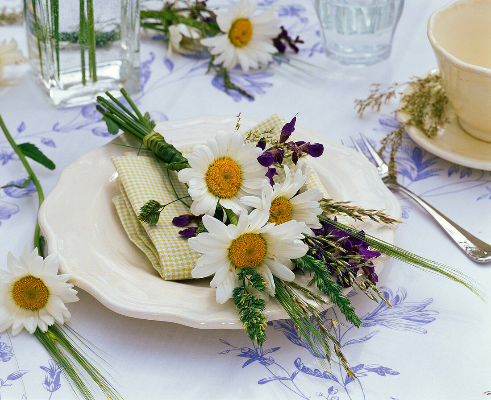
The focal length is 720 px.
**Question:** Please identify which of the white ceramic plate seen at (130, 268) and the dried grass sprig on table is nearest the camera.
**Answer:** The white ceramic plate.

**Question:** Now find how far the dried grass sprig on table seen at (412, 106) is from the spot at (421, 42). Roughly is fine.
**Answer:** 19 cm.

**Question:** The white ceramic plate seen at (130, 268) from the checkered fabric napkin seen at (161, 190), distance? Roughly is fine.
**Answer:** 8 cm.

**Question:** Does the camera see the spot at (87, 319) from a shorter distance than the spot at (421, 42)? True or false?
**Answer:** True.

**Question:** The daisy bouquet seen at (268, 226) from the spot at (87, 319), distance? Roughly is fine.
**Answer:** 14 cm.

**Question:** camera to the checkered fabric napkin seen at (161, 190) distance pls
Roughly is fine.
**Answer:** 53 cm.

